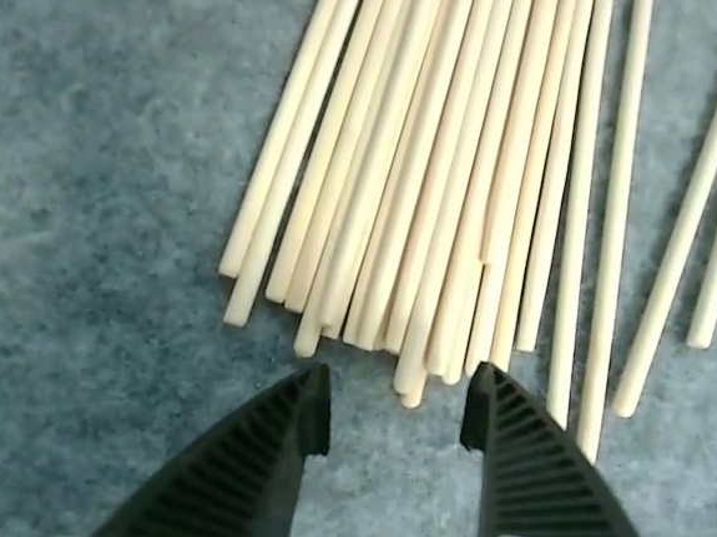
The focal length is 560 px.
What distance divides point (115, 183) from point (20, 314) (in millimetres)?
45

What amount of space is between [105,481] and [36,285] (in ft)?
0.186

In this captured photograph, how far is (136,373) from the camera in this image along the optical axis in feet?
0.501

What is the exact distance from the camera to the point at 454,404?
0.163m

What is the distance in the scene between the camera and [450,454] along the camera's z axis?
6.22 inches

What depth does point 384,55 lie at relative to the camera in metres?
0.186

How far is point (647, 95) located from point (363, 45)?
0.107 meters

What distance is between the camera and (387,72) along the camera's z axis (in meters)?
0.186

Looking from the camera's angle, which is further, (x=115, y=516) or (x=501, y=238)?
(x=501, y=238)

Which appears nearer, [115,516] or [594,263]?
[115,516]

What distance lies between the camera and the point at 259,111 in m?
0.181

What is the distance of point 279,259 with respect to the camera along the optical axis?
0.162m

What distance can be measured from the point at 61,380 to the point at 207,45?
4.41 inches

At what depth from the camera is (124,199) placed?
0.547 feet

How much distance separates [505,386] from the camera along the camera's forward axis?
0.117 meters

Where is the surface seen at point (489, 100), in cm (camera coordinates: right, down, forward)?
(4.3, -5.6, 18.8)

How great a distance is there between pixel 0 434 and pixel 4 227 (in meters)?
0.057

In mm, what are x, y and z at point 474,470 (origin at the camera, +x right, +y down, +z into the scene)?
(33, 57, 158)

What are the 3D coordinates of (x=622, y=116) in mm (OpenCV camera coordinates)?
(92, -53, 198)
